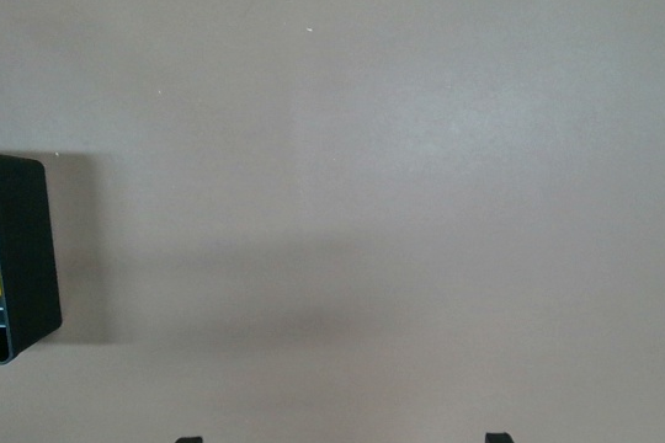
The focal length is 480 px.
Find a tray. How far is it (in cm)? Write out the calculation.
Position in the image: (17, 257)
Edges: (20, 158), (20, 352)
Apparent span = 352 − 158 = 194 px
Real span ≈ 22.7 cm
Distance from the camera = focal length × real span / apparent span = 480 × 22.7 / 194 = 56.2 cm
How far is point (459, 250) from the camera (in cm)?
61.1
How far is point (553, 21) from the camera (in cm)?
55.6
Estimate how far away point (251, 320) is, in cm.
63.7
